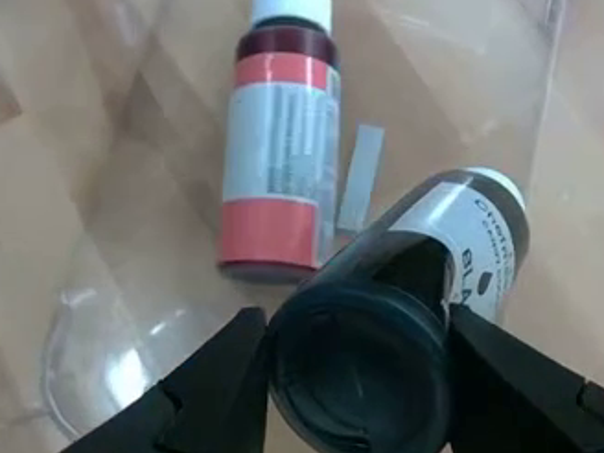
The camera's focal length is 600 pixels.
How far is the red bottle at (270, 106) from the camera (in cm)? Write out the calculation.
True span ≈ 3.4 cm
Edges: (229, 104), (339, 111)
Apparent span = sqrt((339 - 229)^2 + (111 - 104)^2) = 110 px
Distance = focal length * true span / apparent span = 600 * 3.4 / 110 = 18.5 cm
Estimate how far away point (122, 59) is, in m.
0.220
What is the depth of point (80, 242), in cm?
20.5
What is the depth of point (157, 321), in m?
0.200
